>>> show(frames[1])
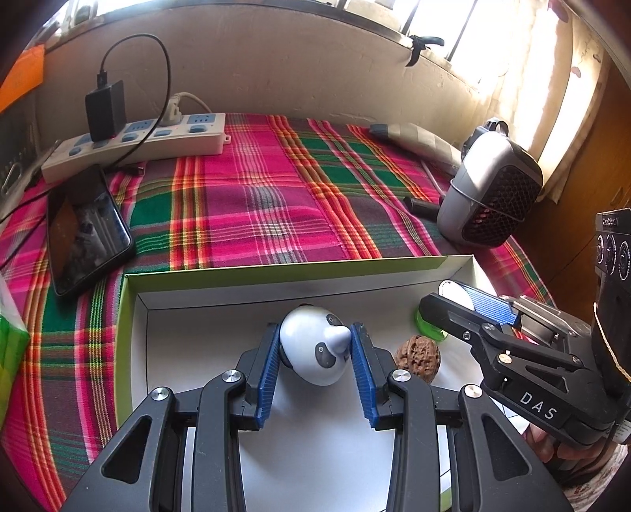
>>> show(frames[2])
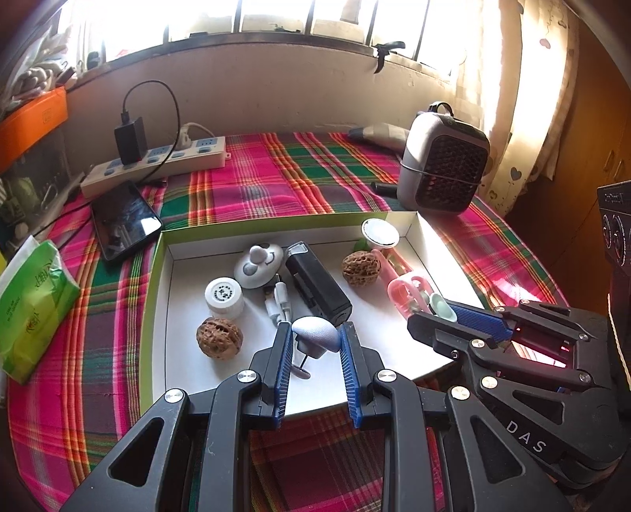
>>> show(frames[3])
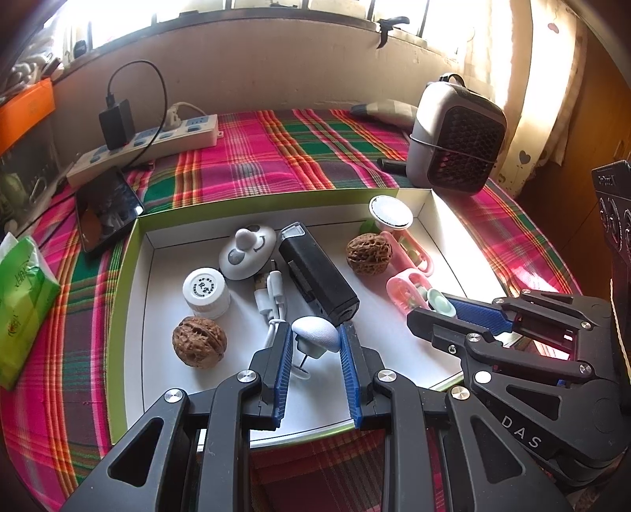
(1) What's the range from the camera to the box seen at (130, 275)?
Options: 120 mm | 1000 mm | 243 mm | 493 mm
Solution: 120 mm
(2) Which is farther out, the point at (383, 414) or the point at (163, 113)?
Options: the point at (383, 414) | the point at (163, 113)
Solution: the point at (163, 113)
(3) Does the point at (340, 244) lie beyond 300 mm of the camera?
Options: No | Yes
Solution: No
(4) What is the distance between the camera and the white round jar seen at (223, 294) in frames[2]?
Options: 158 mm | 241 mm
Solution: 158 mm
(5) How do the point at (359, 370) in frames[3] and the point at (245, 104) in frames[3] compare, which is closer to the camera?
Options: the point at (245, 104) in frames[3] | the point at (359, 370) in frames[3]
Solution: the point at (359, 370) in frames[3]
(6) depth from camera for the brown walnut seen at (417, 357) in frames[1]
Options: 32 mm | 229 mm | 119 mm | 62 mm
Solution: 119 mm
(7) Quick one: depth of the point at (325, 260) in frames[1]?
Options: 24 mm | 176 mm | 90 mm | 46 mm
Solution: 176 mm
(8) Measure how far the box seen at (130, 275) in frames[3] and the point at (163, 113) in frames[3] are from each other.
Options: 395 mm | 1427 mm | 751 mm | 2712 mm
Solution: 395 mm
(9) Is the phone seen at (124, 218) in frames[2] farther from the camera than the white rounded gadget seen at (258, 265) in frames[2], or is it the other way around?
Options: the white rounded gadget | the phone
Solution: the phone
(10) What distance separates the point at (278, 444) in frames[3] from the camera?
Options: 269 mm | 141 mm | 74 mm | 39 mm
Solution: 74 mm
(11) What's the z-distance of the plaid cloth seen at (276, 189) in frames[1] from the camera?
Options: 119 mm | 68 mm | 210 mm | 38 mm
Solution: 210 mm
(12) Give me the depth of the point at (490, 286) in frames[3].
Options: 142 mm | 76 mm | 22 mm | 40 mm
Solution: 142 mm
